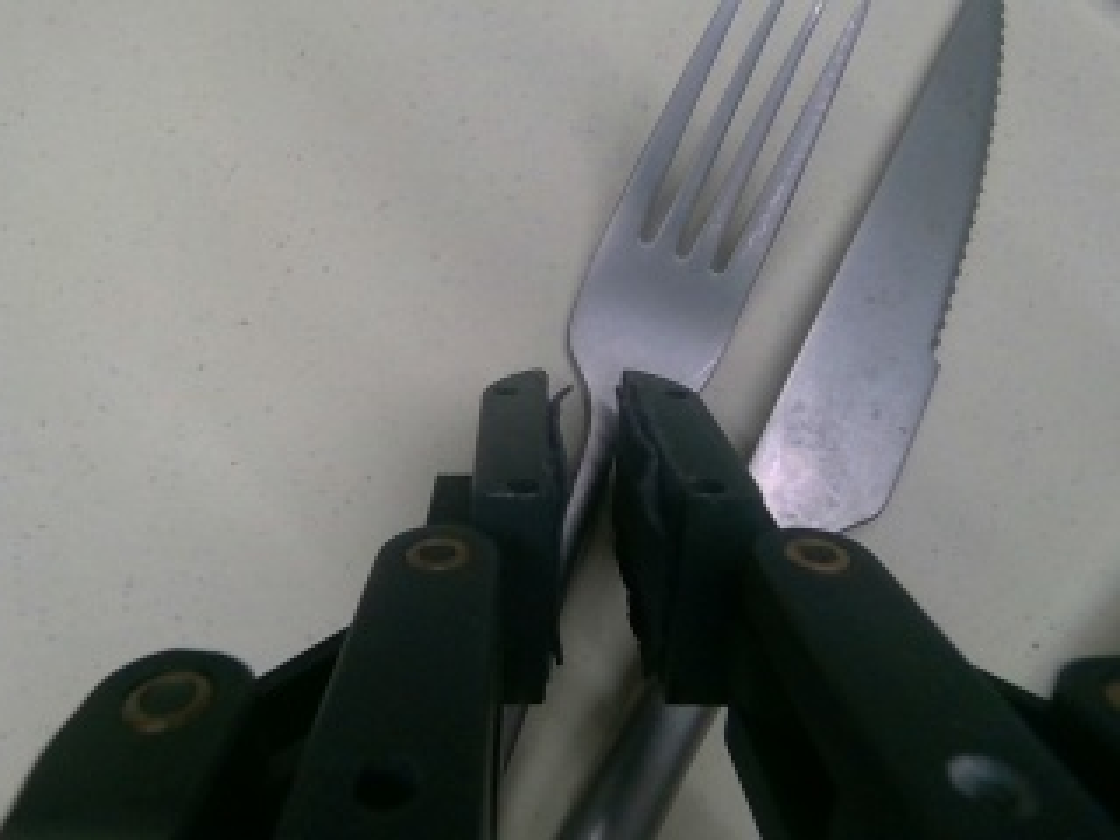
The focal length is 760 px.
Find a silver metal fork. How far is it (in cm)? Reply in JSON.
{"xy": [670, 274], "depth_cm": 10.2}
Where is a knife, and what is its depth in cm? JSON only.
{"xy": [855, 390], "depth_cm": 11.2}
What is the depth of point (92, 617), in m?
0.106
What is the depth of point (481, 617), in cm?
6.3
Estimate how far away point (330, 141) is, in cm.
11.7
